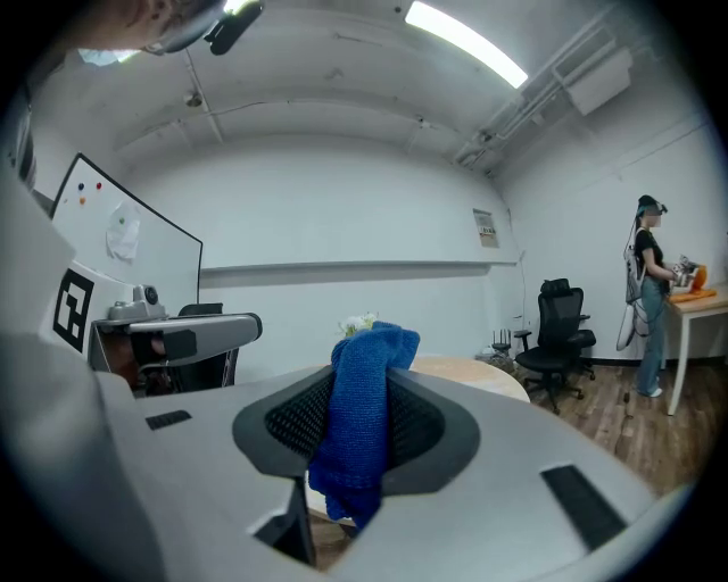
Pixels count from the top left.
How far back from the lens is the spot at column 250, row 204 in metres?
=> Roughly 1.33 m
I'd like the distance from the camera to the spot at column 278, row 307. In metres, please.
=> Roughly 1.44 m
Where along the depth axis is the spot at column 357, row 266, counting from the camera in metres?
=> Roughly 1.67 m
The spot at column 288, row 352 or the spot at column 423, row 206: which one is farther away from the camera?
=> The spot at column 423, row 206
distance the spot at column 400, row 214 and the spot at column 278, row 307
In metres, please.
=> Roughly 1.51 m
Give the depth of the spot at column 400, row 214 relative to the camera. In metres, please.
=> Roughly 1.68 m
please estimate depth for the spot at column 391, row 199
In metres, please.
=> Roughly 1.68 m
